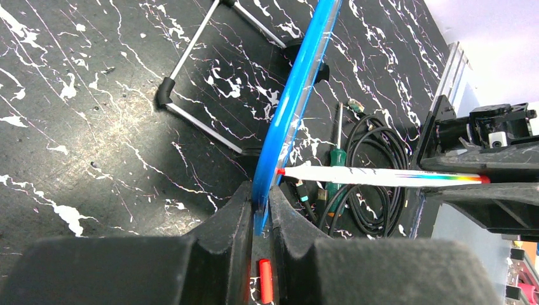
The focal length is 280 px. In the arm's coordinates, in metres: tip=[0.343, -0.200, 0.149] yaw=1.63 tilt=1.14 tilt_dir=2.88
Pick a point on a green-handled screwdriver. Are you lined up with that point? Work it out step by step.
Green-handled screwdriver: at (337, 154)
Going straight down, the gripper lands at: (181, 192)
Gap right in the picture ≈ 0.197 m
Gap up in the picture ≈ 0.052 m
Picture right, in the arm's axes = (cos(yaw), sin(yaw)) = (cos(1.63), sin(1.63)) = (-0.059, 0.998)
Picture up, in the arm's axes = (-sin(yaw), cos(yaw)) = (-0.998, -0.059)
Move = gap right × picture right + gap up × picture up = 0.197 × (-0.059, 0.998) + 0.052 × (-0.998, -0.059) = (-0.064, 0.194) m
New position = tip + move = (0.343, -0.200) + (-0.064, 0.194) = (0.279, -0.006) m
Length of the move = √((-0.064)² + 0.194²) = 0.204 m
Lined up (within 0.02 m)? 0.204 ≥ 0.02, so no
